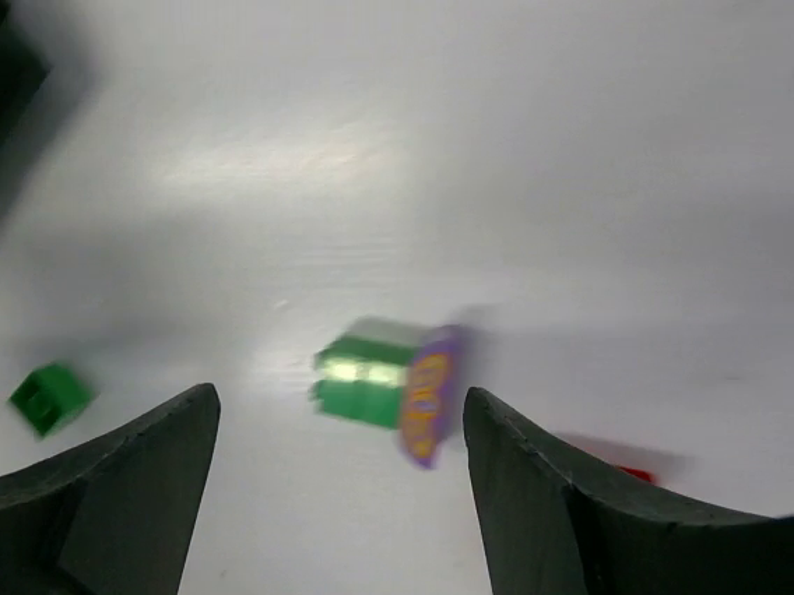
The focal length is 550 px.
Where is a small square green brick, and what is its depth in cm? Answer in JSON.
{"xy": [49, 398], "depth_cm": 31.5}
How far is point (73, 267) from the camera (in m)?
0.314
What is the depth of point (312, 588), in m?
0.324
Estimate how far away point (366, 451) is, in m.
0.294
